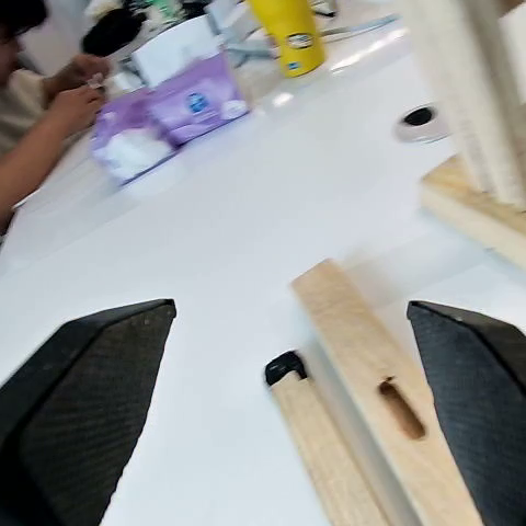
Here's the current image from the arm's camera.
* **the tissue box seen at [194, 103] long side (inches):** 4.6
